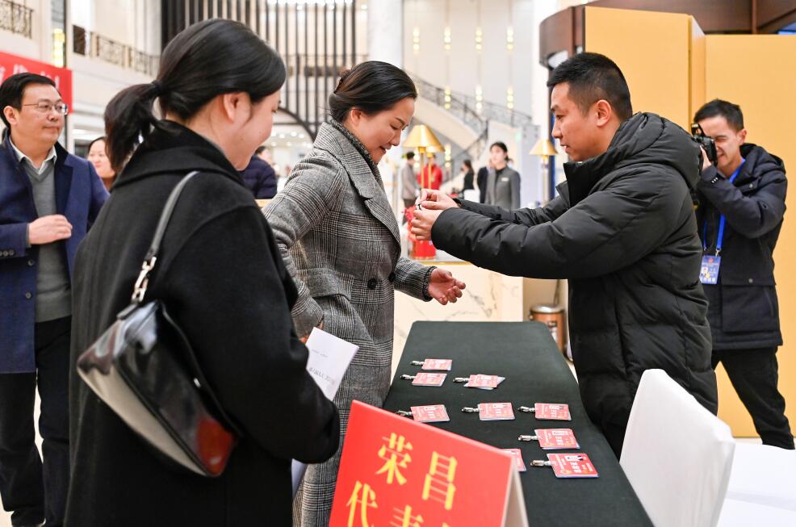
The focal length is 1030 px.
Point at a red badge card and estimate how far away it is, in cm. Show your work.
Pixel: (572, 466)
Edges: (547, 459), (596, 470)
Size in pixels = sqrt((596 - 547)**2 + (470 - 459)**2) = 50 px
True size ~ 9.8 cm
Depth = focal length * true size / size in pixels = 1030 * 9.8 / 50 = 201.9 cm
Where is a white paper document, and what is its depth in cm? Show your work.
Pixel: (324, 373)
Edges: (294, 495), (334, 336)
Size in pixels = sqrt((334 - 294)**2 + (495 - 336)**2) = 164 px
True size ~ 32.3 cm
Depth = focal length * true size / size in pixels = 1030 * 32.3 / 164 = 202.9 cm
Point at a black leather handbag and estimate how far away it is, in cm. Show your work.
Pixel: (160, 378)
Edges: (172, 191), (189, 470)
Size in pixels = sqrt((189 - 172)**2 + (470 - 191)**2) = 280 px
True size ~ 44.9 cm
Depth = focal length * true size / size in pixels = 1030 * 44.9 / 280 = 165.2 cm
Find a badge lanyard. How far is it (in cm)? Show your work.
Pixel: (720, 220)
Edges: (703, 253), (744, 159)
Size in pixels = sqrt((744 - 703)**2 + (253 - 159)**2) = 103 px
True size ~ 33.6 cm
Depth = focal length * true size / size in pixels = 1030 * 33.6 / 103 = 336.0 cm
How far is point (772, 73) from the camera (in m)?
3.980
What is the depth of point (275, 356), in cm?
170.5
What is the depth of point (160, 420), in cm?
165.9
